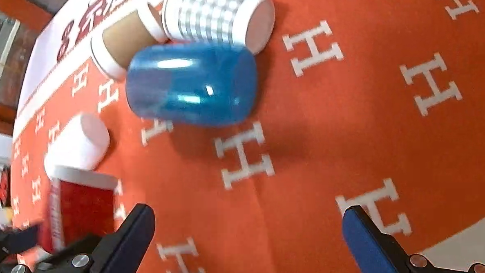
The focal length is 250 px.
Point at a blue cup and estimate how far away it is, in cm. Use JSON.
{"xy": [206, 85], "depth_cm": 18.0}
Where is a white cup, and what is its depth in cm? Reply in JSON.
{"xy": [81, 146], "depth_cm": 24.0}
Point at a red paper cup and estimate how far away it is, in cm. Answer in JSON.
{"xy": [81, 197], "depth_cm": 13.9}
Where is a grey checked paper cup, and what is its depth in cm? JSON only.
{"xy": [201, 9], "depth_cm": 19.0}
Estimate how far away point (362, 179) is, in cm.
17.4
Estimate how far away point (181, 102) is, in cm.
19.0
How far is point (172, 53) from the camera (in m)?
0.19
